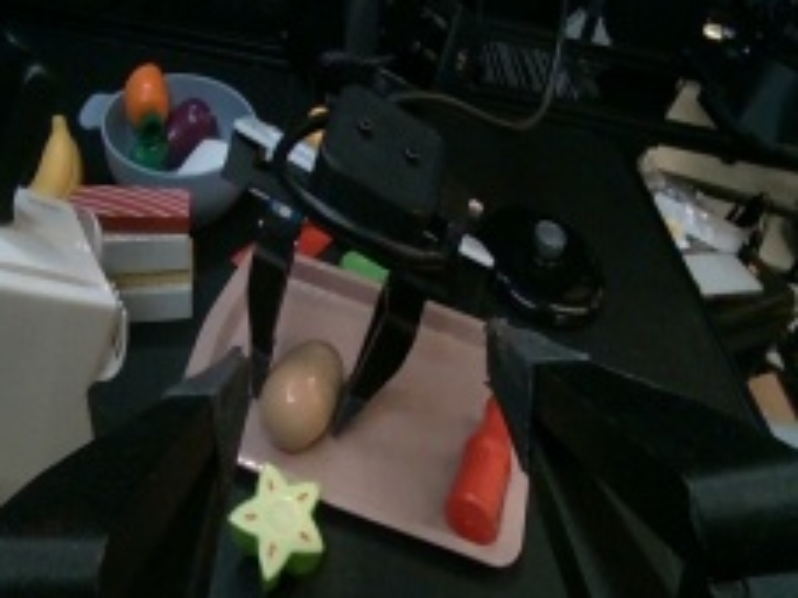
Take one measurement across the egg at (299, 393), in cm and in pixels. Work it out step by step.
True span ~ 4.3 cm
Edges: (268, 378), (333, 411)
Apparent span = sqrt((333 - 268)**2 + (411 - 378)**2) = 73 px
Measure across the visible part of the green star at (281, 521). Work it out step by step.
True span ~ 4.1 cm
Edges: (236, 540), (313, 508)
Apparent span = sqrt((313 - 236)**2 + (540 - 508)**2) = 83 px
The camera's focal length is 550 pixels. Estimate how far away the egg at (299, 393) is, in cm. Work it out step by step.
Distance from the camera = focal length * true span / apparent span = 550 * 4.3 / 73 = 32.4 cm
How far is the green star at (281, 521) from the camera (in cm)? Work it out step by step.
Distance from the camera = focal length * true span / apparent span = 550 * 4.1 / 83 = 27.2 cm
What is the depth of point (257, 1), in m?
0.717
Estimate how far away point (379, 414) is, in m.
0.360
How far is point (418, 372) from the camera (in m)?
0.385
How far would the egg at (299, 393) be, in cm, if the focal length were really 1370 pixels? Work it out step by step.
Distance from the camera = focal length * true span / apparent span = 1370 * 4.3 / 73 = 80.7 cm
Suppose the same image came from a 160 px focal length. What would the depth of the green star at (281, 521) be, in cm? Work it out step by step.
Distance from the camera = focal length * true span / apparent span = 160 * 4.1 / 83 = 7.9 cm
